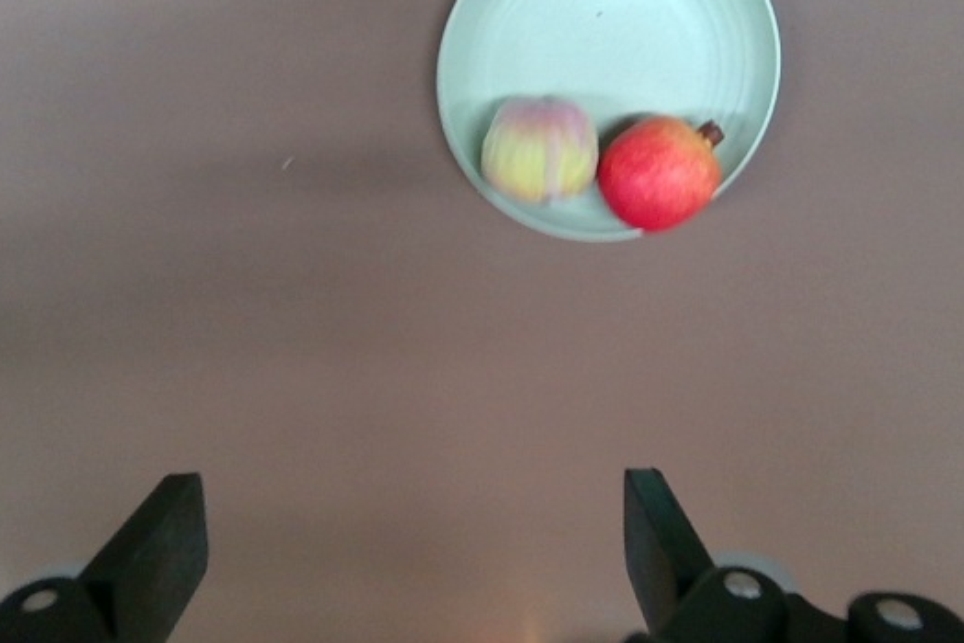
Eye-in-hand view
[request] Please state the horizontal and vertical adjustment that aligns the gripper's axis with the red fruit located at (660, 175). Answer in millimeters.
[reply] 138 mm to the right and 57 mm up
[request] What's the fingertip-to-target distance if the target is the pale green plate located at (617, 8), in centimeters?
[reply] 38.8 cm
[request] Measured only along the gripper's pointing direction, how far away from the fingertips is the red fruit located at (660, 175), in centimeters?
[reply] 28.8 cm
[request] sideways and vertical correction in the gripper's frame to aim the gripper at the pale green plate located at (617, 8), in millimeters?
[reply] 118 mm to the right and 166 mm up
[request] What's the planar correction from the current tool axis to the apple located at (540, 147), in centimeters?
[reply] 6.3 cm to the right and 7.4 cm up
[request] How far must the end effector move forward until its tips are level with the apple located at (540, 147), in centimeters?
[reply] 29.4 cm
